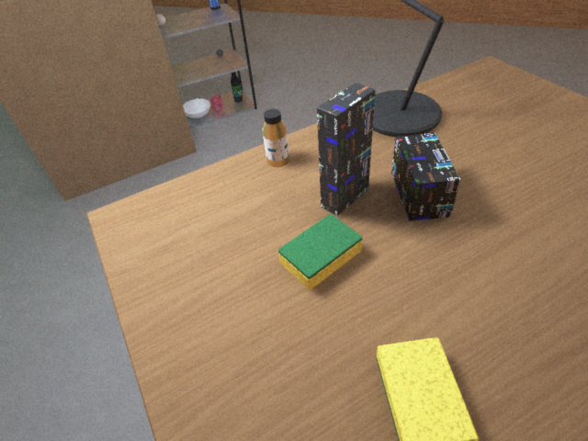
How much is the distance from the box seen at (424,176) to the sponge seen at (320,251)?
193 millimetres
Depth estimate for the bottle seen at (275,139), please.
738 millimetres
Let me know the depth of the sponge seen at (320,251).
589 millimetres
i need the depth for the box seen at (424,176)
612 millimetres
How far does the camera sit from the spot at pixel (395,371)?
463 millimetres
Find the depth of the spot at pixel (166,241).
670 millimetres
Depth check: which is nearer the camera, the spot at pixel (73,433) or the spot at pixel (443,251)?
the spot at pixel (443,251)
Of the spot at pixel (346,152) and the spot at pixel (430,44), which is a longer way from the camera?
the spot at pixel (430,44)
